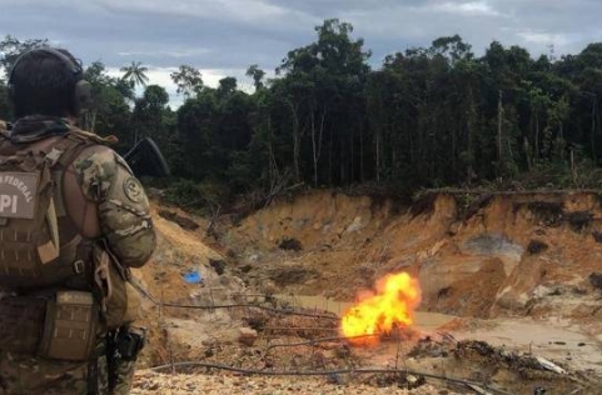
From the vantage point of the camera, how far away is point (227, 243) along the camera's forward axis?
33030 millimetres

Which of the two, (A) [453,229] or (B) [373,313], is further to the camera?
(A) [453,229]

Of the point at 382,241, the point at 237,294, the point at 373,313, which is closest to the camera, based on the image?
the point at 373,313

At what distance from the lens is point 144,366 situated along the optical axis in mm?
13567

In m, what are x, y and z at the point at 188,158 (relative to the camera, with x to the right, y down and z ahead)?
(-6.93, -2.43, 41.58)

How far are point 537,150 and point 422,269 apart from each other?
10157mm

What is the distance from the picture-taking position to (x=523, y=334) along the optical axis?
17.8 meters

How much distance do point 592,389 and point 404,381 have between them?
525 centimetres

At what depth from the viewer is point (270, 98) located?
118 ft

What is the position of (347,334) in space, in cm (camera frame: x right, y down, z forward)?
(118, 348, 1702)

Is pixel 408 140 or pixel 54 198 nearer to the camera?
pixel 54 198

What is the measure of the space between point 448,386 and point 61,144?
8.54m

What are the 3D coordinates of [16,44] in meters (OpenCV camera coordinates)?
(-15.56, -8.40, 37.20)

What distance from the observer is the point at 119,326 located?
3109mm

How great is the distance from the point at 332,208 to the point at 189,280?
36.7ft

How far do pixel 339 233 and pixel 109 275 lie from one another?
28628 mm

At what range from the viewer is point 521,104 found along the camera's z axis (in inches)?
1247

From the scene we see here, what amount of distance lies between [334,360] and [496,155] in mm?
17621

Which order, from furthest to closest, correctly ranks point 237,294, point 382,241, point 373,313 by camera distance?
point 382,241 > point 237,294 > point 373,313

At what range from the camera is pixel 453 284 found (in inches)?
928

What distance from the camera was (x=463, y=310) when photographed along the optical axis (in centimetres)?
2256

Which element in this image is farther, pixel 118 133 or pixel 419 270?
pixel 118 133

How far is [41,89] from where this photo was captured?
3.08 metres
